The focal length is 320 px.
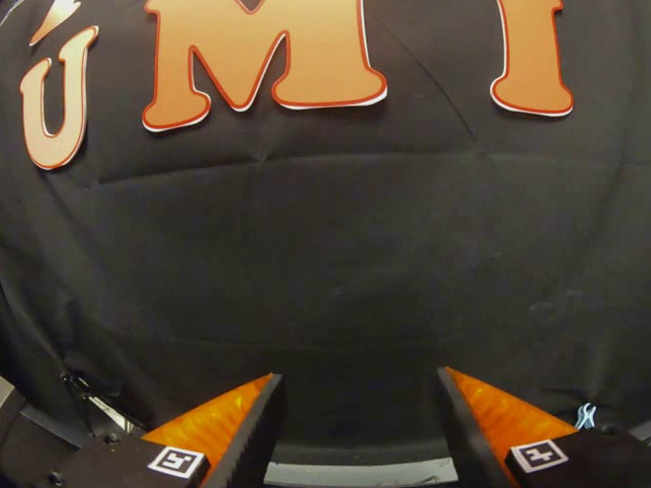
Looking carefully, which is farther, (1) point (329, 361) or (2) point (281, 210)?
(1) point (329, 361)

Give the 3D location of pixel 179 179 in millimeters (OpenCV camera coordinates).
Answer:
(-242, -120, 473)

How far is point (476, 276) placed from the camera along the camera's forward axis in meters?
0.52

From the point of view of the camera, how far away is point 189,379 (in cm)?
70.3

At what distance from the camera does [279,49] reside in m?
0.38

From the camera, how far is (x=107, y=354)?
717mm

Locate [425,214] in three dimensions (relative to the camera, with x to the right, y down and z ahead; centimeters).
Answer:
(15.5, -5.3, 47.8)

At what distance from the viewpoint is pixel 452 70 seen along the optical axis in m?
0.38

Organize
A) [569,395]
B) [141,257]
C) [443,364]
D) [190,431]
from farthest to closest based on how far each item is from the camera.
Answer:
[569,395]
[443,364]
[141,257]
[190,431]

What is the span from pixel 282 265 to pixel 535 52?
0.60 m

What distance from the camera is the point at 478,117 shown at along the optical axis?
404 millimetres

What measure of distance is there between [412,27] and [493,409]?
1.694 feet

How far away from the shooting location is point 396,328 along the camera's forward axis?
57.5cm

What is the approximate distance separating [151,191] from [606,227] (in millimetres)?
871

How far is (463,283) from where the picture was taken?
526mm

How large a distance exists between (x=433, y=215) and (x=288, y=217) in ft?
0.74

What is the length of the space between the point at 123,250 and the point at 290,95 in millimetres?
455

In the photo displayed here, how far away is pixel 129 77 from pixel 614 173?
3.008ft

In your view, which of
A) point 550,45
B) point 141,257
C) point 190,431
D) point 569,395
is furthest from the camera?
point 569,395

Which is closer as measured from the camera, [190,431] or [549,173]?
[190,431]

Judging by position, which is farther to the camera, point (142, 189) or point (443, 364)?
point (443, 364)

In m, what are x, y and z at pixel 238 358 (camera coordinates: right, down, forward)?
(-0.196, 0.284, 0.639)

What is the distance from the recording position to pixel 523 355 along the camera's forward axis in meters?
0.61
